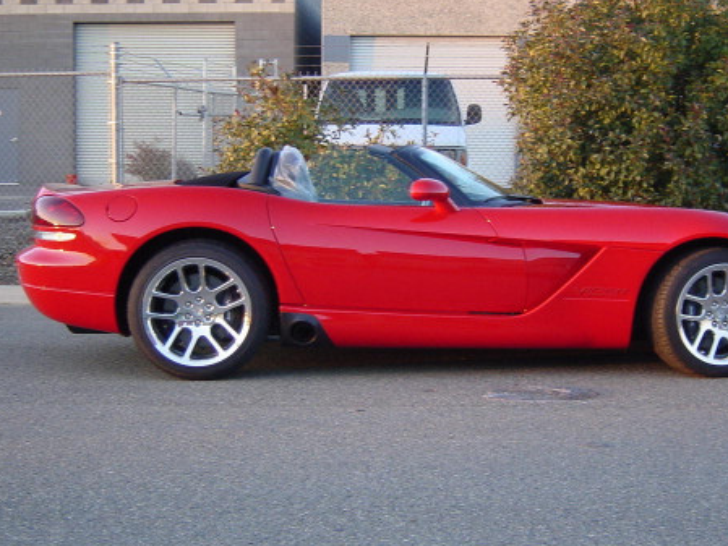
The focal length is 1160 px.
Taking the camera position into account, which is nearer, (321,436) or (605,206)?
(321,436)

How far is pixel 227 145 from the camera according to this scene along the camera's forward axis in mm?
11541

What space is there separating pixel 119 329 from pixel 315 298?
108cm

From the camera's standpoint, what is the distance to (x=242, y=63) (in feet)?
95.2

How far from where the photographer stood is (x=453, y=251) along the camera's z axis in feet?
19.8

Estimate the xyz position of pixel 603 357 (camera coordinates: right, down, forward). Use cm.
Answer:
(142, 50, 685)

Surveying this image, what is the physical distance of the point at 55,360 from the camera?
22.4 ft

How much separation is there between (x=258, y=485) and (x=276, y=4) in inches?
1034

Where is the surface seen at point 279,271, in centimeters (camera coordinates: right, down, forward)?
(-44, -1, 607)

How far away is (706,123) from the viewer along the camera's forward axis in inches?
397

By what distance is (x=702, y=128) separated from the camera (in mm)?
9956

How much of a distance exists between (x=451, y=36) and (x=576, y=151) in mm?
17977

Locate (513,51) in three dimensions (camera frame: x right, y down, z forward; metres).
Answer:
(1.48, -2.21, 11.55)

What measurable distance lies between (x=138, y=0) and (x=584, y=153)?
858 inches

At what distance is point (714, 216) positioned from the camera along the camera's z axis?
6.19 metres

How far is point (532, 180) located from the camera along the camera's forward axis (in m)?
10.7

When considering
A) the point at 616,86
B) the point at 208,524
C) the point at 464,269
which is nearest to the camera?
the point at 208,524

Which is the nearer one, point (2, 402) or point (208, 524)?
point (208, 524)

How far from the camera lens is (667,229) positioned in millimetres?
6074

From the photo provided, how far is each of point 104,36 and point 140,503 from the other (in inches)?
1099

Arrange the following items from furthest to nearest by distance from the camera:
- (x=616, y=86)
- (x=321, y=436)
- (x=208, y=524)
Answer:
(x=616, y=86)
(x=321, y=436)
(x=208, y=524)

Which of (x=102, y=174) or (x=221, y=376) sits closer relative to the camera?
(x=221, y=376)

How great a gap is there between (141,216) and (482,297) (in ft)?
6.01
